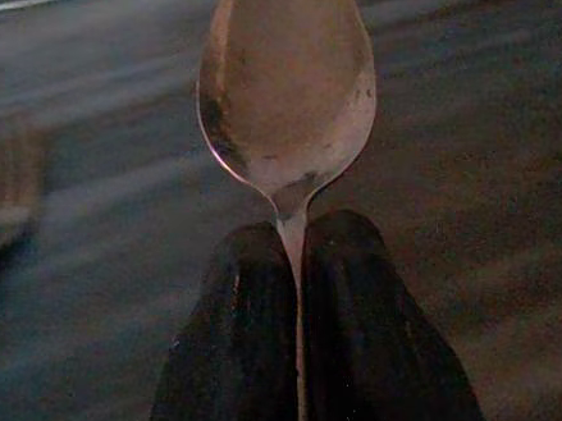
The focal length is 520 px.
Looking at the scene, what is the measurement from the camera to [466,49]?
0.182 meters

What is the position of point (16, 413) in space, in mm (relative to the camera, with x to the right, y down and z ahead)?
(-55, 42, 104)

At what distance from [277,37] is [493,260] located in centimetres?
7.0

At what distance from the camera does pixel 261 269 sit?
7.7cm

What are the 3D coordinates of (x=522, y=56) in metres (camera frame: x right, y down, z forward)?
(0.079, -0.051, 0.175)

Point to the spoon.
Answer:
(286,73)

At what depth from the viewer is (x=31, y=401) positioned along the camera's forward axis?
106 millimetres

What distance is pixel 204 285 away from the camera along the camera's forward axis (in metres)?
0.079

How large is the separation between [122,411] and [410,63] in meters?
0.141

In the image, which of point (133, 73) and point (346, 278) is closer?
point (346, 278)

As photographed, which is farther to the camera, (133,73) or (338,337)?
(133,73)

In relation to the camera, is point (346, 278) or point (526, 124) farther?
point (526, 124)

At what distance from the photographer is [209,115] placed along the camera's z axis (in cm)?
12.0

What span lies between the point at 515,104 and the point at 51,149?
0.149 m

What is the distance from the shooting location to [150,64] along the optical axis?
20.8 cm

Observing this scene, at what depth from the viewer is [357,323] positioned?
0.067 meters

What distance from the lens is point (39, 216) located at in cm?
14.8

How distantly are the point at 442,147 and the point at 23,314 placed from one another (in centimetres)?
11.8
